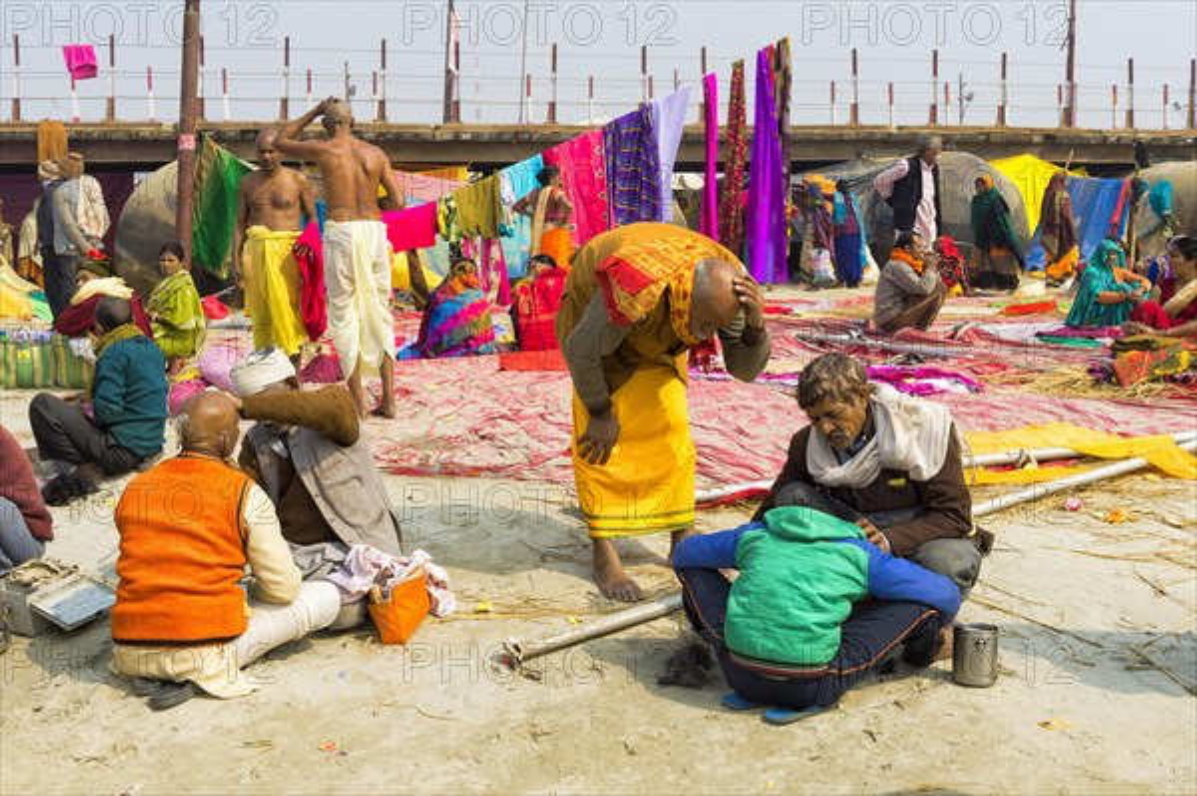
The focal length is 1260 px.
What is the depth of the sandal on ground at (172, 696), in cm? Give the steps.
Edges: (147, 704), (198, 688)
Actual size: about 15.0 cm
Size in the image = sqrt((198 - 147)^2 + (704 - 688)^2) = 53 px
Depth = focal length * actual size / size in the image = 1260 * 15.0 / 53 = 356.6 cm
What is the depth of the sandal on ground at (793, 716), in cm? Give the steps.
Edges: (763, 713), (822, 713)
Actual size: about 15.7 cm
Size in the image = 822 - 763 = 59 px
Depth = focal length * actual size / size in the image = 1260 * 15.7 / 59 = 335.3 cm
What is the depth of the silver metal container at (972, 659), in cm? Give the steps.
Edges: (975, 622), (975, 688)
Actual size: about 18.3 cm
Size in the image = 688 - 622 = 66 px
Depth = focal length * actual size / size in the image = 1260 * 18.3 / 66 = 349.4 cm
